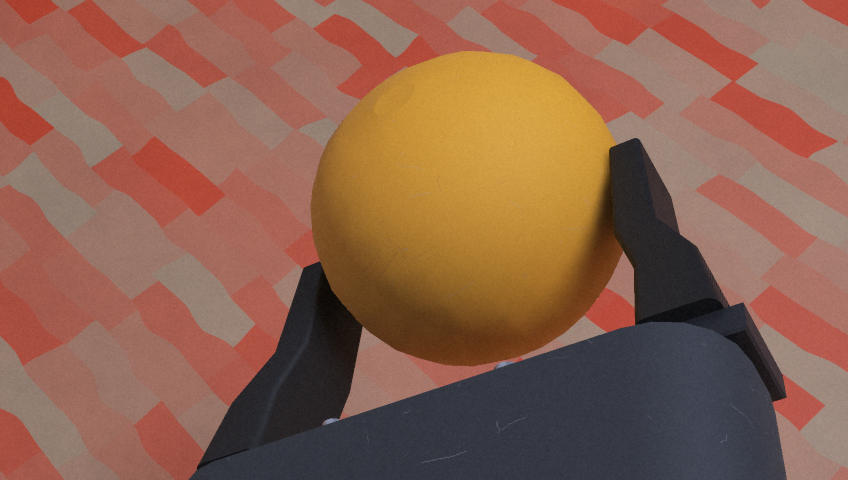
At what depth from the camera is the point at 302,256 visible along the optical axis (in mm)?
507

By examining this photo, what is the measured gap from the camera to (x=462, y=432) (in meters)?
0.184

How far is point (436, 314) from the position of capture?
0.230 m

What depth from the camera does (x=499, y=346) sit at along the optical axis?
23.7cm

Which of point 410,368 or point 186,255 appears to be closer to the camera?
point 410,368

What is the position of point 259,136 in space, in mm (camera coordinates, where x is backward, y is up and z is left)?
(-552, 48, 76)

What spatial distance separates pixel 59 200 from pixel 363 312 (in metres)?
0.336

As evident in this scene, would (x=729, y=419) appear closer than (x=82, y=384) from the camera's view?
Yes

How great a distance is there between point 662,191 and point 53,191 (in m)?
0.375

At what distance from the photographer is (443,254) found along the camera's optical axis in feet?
0.732

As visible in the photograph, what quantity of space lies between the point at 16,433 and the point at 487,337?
293mm

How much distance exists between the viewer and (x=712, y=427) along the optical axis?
0.165 meters

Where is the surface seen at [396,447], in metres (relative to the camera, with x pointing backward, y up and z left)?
(-0.189, -0.033, 0.004)

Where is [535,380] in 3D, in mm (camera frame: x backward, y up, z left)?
(-183, -22, -17)

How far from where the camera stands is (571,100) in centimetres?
23.8

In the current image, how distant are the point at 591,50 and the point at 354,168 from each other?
356mm

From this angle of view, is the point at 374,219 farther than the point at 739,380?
Yes

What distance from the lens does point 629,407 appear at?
169 millimetres

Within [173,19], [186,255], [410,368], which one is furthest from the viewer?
[173,19]

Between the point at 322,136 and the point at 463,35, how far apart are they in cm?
9.1

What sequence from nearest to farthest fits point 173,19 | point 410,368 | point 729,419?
point 729,419, point 410,368, point 173,19

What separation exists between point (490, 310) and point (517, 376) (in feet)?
0.140

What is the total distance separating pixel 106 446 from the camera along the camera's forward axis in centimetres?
45.7
